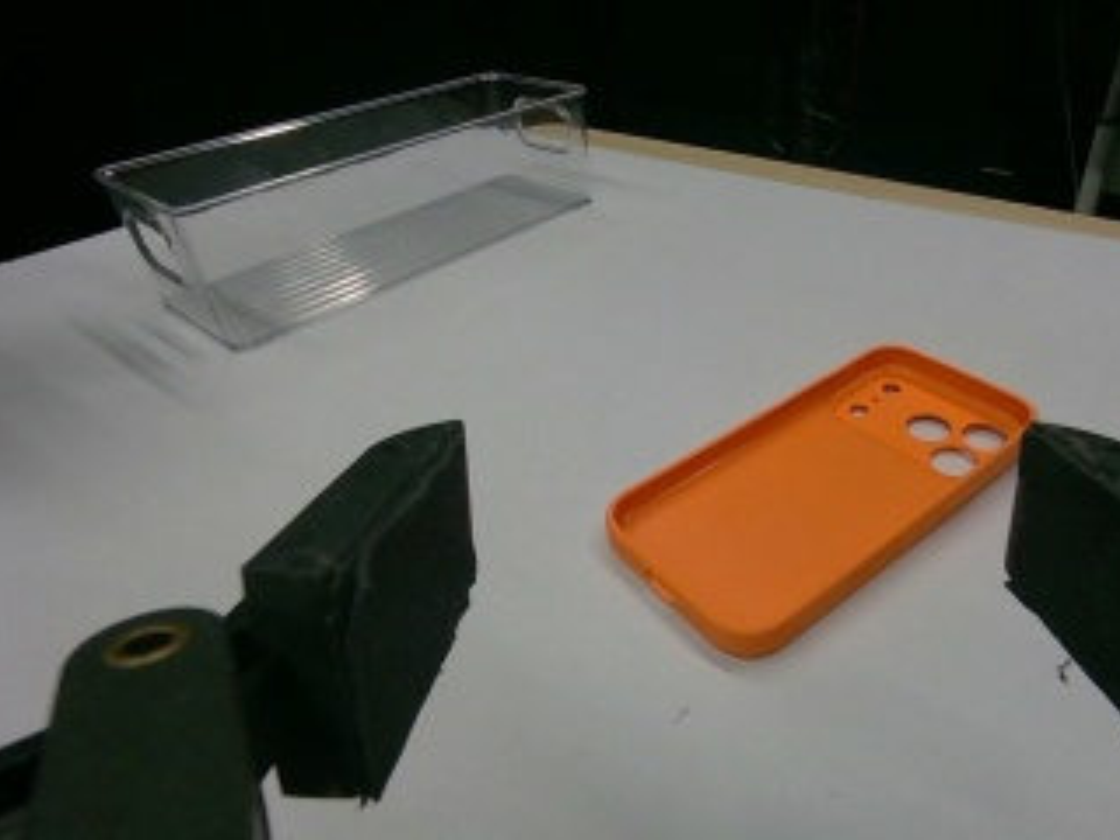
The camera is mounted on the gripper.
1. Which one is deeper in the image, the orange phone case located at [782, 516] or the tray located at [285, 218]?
tray
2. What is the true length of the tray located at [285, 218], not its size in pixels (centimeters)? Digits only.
25.4
